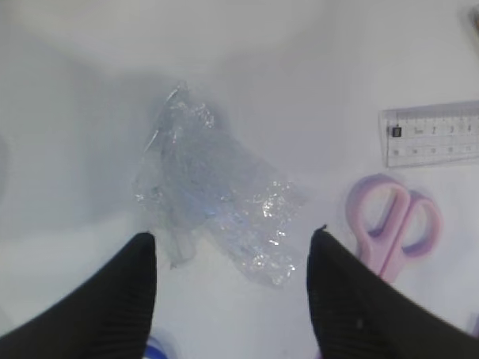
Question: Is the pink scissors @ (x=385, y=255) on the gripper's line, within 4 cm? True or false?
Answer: False

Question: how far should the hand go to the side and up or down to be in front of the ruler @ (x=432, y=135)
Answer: 9.7 cm right and 1.4 cm up

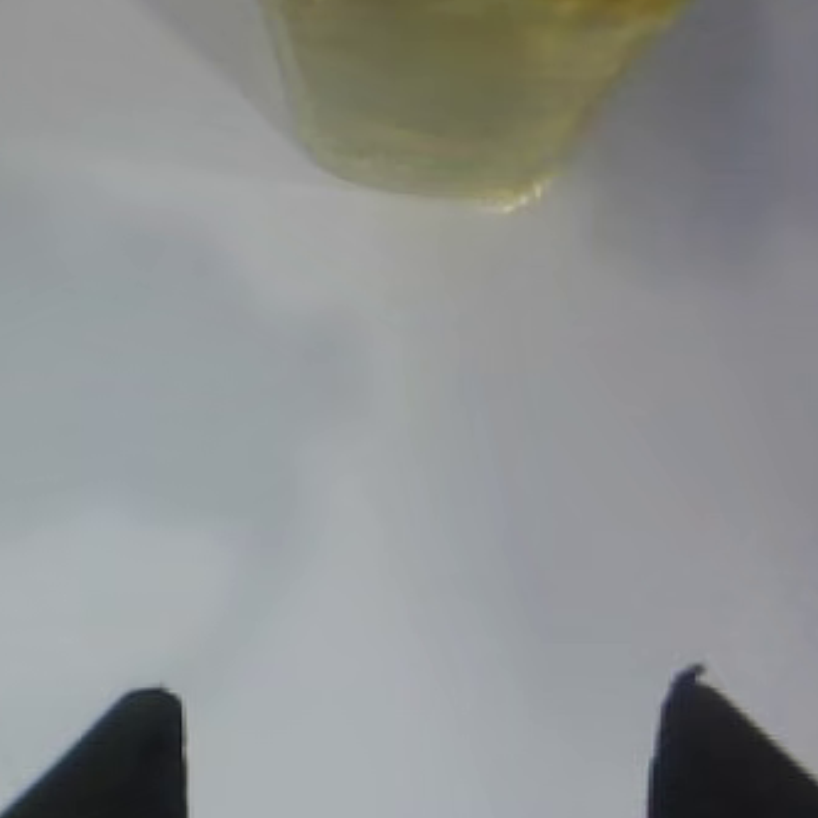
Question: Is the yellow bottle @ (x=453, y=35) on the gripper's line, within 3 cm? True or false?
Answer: False

